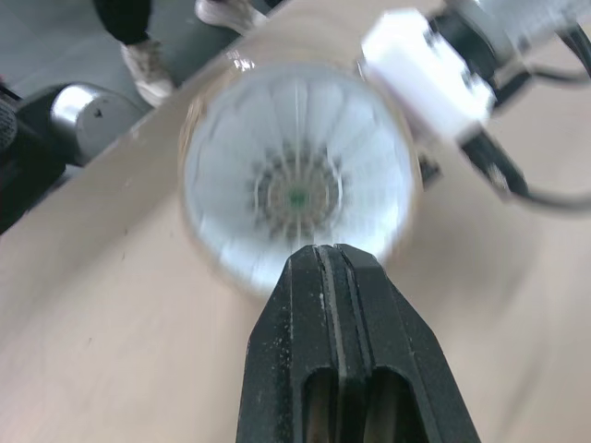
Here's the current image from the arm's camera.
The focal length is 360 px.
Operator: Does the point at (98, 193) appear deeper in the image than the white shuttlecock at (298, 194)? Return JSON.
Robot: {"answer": true}
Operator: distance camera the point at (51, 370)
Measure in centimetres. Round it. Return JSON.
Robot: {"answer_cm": 19}
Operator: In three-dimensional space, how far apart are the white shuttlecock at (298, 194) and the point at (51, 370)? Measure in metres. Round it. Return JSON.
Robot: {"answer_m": 0.16}
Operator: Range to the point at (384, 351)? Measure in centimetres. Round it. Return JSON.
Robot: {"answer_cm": 6}
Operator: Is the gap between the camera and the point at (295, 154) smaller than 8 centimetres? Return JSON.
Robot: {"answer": false}
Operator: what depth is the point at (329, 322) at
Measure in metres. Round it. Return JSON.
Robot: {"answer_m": 0.06}
